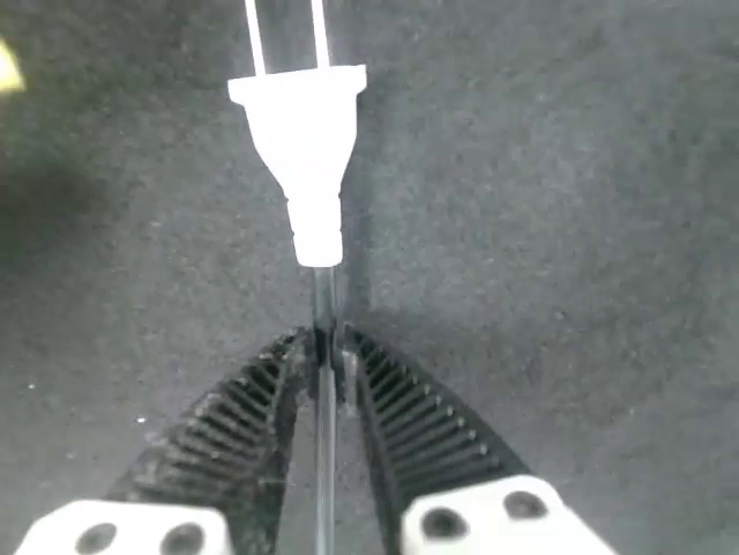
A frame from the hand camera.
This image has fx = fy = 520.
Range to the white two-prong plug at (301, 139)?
9.8 cm.

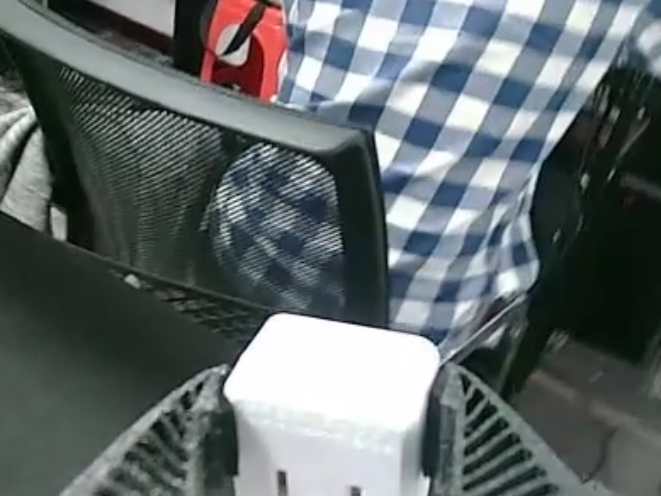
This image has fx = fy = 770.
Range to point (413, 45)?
67.5 cm.

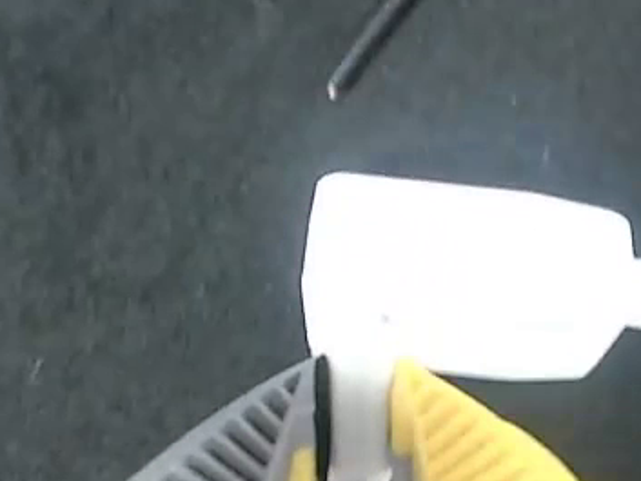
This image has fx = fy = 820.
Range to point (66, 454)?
15.5 cm.

